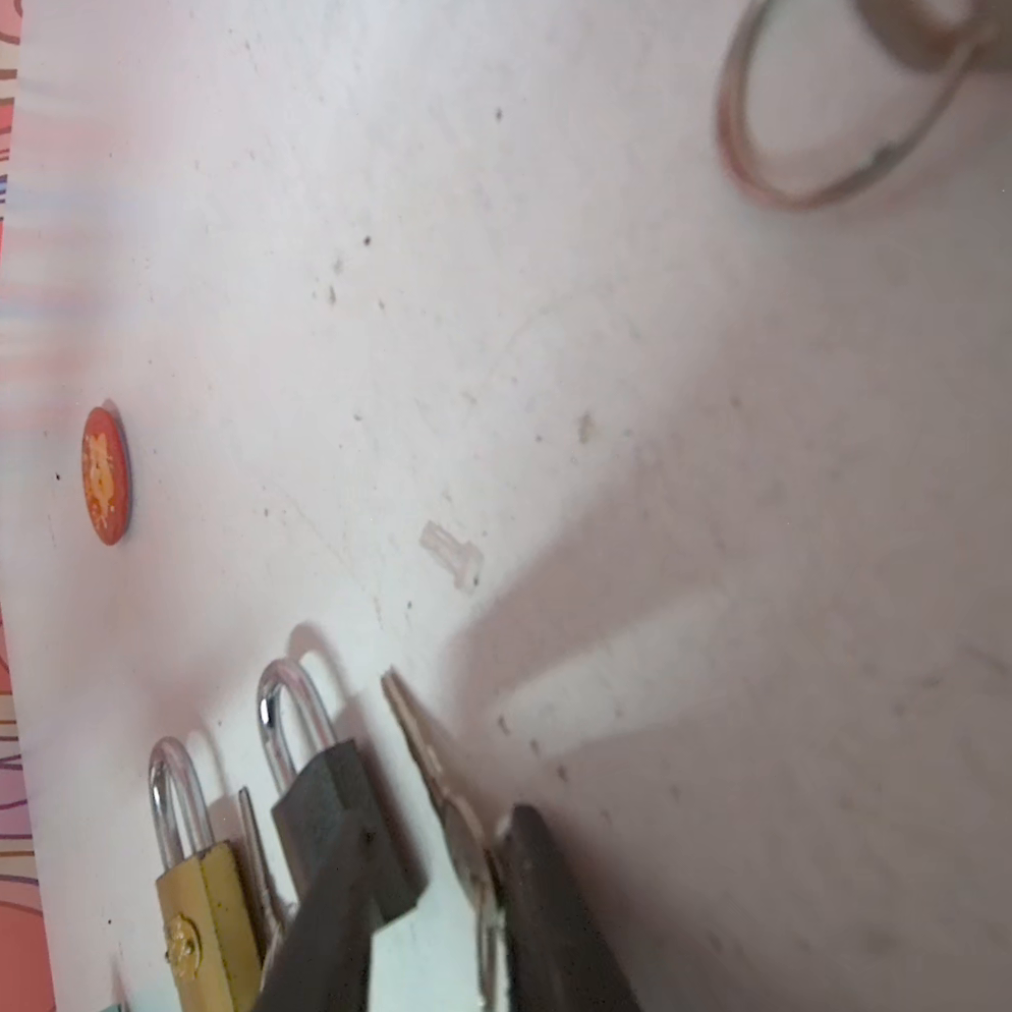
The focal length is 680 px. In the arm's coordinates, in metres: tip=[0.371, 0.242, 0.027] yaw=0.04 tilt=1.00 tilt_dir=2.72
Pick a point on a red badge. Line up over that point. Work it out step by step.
Red badge: pixel (103, 447)
Going straight down, the gripper lands at: (492, 810)
Offset right in the image ≈ -0.202 m
Offset up in the image ≈ 0.040 m
Image right, in the arm's axes = (cos(yaw), sin(yaw)) = (cos(0.04), sin(0.04)) = (0.999, 0.040)
Image up, in the arm's axes = (-sin(yaw), cos(yaw)) = (-0.040, 0.999)
Move = offset right · image right + offset up · image up = -0.202 · (0.999, 0.040) + 0.040 · (-0.040, 0.999) = (-0.203, 0.032) m
Target = tip + move = (0.371, 0.242) + (-0.203, 0.032) = (0.168, 0.274) m
Distance to move = √((-0.203)² + 0.032²) = 0.206 m
Lined up already (within 0.02 m)? 0.206 ≥ 0.02, so no
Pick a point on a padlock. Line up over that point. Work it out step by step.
Padlock: pixel (205, 909)
Going straight down, the gripper lands at: (492, 810)
Offset right in the image ≈ -0.092 m
Offset up in the image ≈ -0.063 m
Image right, in the arm's axes = (cos(yaw), sin(yaw)) = (cos(0.04), sin(0.04)) = (0.999, 0.040)
Image up, in the arm's axes = (-sin(yaw), cos(yaw)) = (-0.040, 0.999)
Move = offset right · image right + offset up · image up = -0.092 · (0.999, 0.040) + (-0.063) · (-0.040, 0.999) = (-0.089, -0.067) m
Target = tip + move = (0.371, 0.242) + (-0.089, -0.067) = (0.282, 0.175) m
Distance to move = √((-0.089)² + (-0.067)²) = 0.111 m
Lined up already (within 0.02 m)? 0.111 ≥ 0.02, so no
